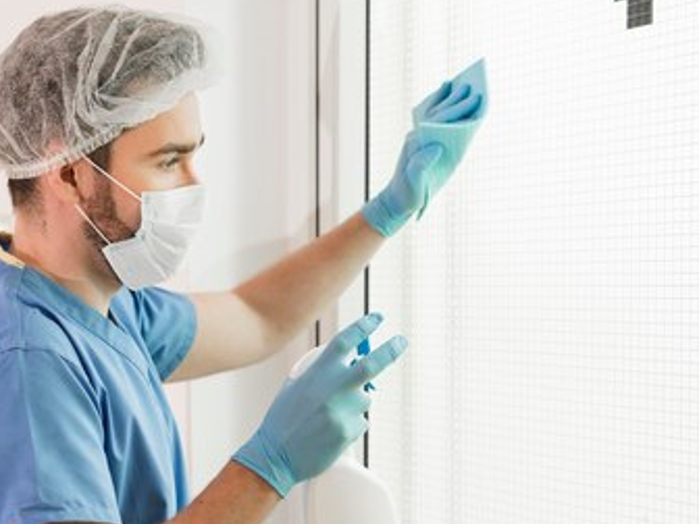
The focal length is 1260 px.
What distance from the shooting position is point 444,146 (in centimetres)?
127

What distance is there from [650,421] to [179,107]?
535 millimetres

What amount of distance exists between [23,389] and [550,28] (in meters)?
0.63

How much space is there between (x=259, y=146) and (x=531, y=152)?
0.44m

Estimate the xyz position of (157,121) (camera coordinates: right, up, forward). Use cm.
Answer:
(-19, 13, 121)

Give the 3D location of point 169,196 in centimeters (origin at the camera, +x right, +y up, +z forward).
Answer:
(-17, 6, 121)

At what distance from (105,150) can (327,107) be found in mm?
432

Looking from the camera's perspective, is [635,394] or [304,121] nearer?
[635,394]

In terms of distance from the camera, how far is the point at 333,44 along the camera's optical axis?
1565 millimetres

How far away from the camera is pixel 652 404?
115 centimetres

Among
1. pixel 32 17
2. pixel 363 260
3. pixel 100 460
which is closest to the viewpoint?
pixel 100 460

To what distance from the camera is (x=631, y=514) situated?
1.17 meters

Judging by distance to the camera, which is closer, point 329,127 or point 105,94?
point 105,94

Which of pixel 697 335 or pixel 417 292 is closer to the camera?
pixel 697 335

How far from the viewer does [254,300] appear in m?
1.47

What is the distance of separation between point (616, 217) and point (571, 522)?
304 mm

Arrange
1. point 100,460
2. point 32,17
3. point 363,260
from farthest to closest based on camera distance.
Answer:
1. point 32,17
2. point 363,260
3. point 100,460

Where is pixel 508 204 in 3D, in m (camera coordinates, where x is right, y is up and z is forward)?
(0.17, 0.06, 1.33)

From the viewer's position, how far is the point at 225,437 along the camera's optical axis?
5.15 ft

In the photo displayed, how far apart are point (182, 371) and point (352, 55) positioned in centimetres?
44

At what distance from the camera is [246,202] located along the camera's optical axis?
5.24ft

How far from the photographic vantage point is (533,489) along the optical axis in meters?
1.28

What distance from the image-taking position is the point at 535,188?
4.24 ft
